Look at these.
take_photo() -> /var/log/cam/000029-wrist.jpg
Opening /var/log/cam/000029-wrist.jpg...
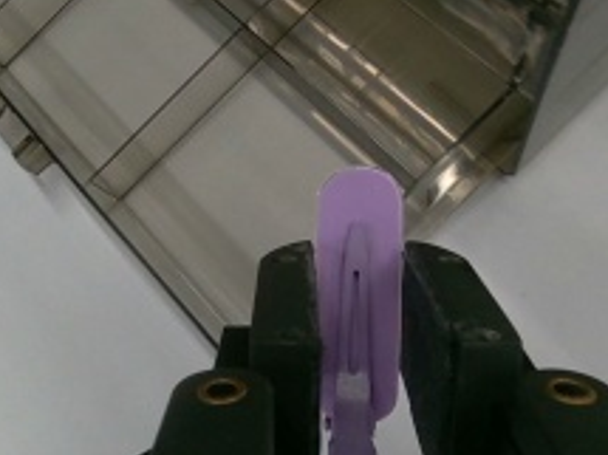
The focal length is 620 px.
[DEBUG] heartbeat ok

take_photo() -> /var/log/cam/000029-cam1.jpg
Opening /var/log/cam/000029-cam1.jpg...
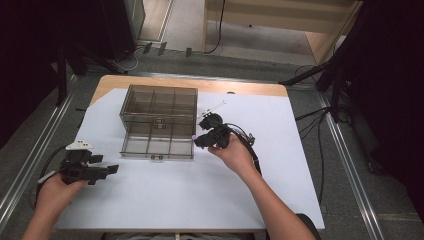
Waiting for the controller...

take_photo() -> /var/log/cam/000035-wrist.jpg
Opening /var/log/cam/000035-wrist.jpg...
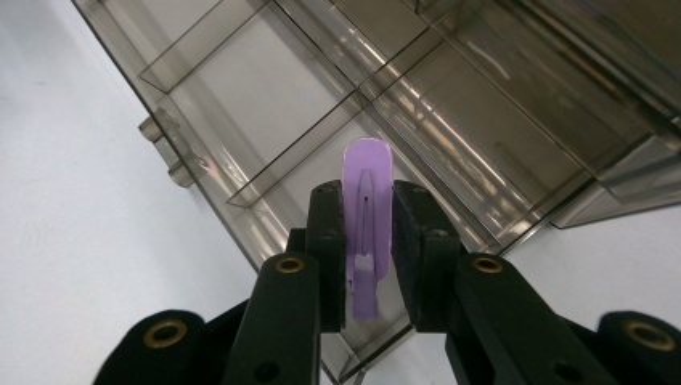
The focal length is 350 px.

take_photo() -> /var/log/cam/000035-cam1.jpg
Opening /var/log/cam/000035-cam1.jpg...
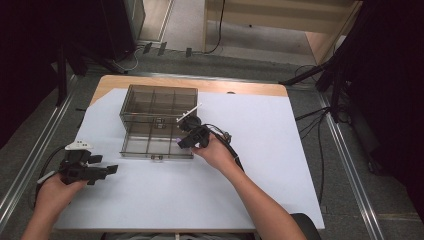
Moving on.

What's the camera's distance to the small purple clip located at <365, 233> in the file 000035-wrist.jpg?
92 mm
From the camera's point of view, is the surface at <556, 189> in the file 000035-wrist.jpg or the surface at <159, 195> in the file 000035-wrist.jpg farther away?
the surface at <159, 195> in the file 000035-wrist.jpg
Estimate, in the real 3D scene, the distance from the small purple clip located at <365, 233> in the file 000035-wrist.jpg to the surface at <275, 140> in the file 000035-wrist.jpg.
75 mm
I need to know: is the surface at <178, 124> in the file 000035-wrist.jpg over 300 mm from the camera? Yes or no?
no
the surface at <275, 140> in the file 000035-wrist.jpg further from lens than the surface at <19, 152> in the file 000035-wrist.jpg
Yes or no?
no
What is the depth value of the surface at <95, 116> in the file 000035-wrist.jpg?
170 mm
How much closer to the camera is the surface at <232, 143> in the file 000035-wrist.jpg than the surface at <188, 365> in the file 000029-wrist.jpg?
24 mm
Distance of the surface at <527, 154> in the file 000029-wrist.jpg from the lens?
161 mm
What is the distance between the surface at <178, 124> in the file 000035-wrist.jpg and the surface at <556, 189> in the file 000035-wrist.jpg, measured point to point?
158 mm
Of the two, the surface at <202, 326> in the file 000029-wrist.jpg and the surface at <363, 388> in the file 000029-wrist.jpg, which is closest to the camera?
the surface at <363, 388> in the file 000029-wrist.jpg
